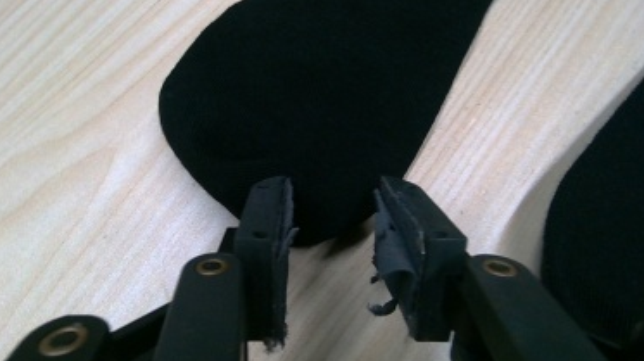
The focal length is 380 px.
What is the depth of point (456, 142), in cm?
12.1
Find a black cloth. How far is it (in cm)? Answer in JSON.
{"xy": [306, 87], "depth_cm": 11.5}
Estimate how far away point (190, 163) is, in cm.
10.7
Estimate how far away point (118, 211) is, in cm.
12.3
